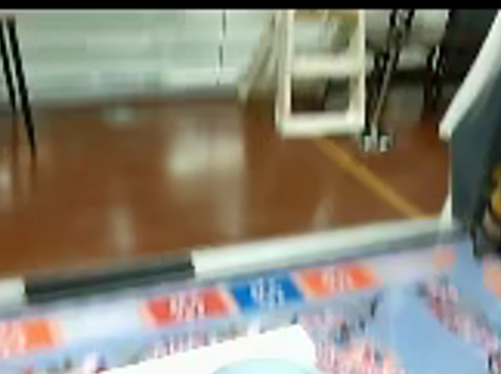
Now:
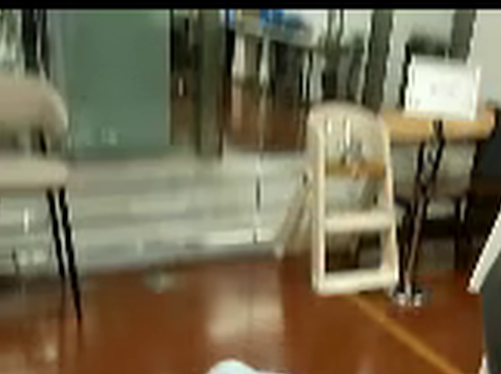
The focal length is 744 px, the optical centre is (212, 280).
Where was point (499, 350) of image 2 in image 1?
[464, 193]
